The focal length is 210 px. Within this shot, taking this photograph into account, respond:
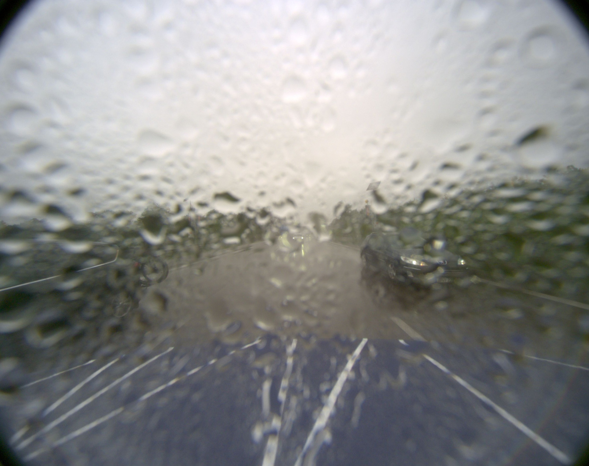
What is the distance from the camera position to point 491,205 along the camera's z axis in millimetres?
31263

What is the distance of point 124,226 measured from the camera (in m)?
21.2

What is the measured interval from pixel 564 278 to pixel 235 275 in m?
9.84

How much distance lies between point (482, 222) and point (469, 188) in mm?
35944

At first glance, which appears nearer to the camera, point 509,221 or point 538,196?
point 509,221

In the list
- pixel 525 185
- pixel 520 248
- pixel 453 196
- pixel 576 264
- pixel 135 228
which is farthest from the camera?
pixel 453 196

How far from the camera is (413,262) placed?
7.46 m

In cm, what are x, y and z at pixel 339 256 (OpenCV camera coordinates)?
(285, 137, 1351)

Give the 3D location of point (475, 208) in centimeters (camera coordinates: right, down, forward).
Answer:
(2916, -432, 3348)

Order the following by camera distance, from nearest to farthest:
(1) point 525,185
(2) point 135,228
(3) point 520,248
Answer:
(3) point 520,248 → (2) point 135,228 → (1) point 525,185

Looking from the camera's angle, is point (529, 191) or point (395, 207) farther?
point (395, 207)

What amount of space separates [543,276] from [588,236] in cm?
132

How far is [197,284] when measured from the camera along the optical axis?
23.3 feet

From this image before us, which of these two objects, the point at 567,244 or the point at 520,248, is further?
the point at 520,248

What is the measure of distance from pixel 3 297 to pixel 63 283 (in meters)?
0.52

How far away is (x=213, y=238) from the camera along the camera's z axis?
3715 cm

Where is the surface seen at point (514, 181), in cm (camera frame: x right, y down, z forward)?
(3218, -792, 3044)

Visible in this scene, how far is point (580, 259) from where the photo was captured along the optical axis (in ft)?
17.3

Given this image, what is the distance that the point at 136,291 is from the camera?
4.75 meters

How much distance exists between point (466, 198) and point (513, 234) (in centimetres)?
3472

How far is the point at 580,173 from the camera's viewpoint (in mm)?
21142

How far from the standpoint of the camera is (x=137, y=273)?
446 centimetres

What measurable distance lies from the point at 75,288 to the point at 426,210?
56313 mm
